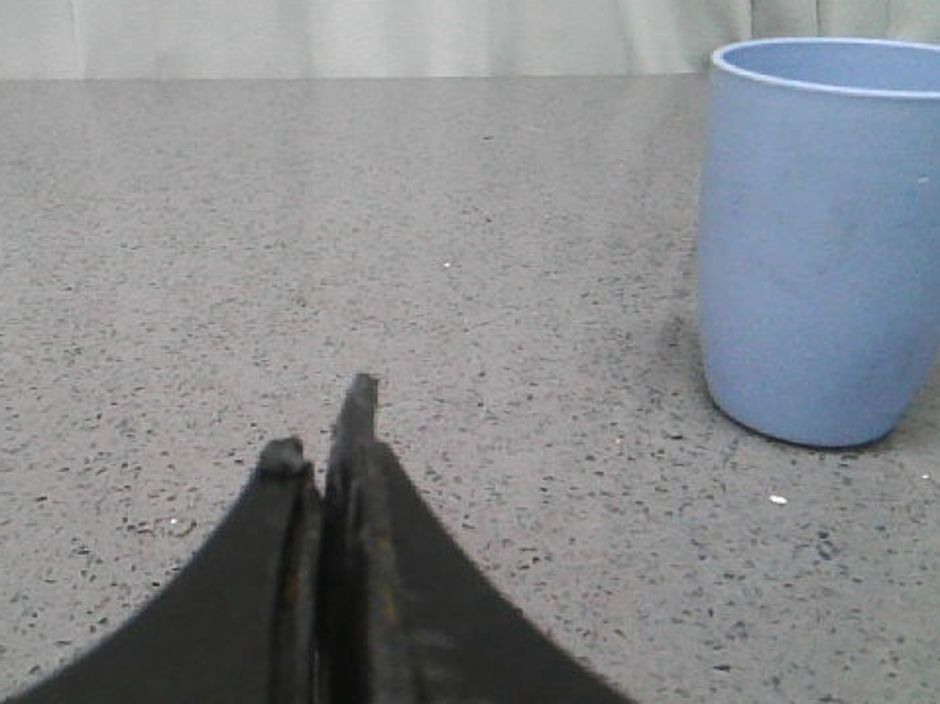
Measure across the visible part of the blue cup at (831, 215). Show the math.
Physical size ≈ 12.1 cm
Endpoints: (831, 38), (831, 445)
Apparent size = 445 − 38 = 407 px
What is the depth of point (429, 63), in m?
0.768
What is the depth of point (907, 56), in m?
0.282
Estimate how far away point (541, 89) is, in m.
0.716
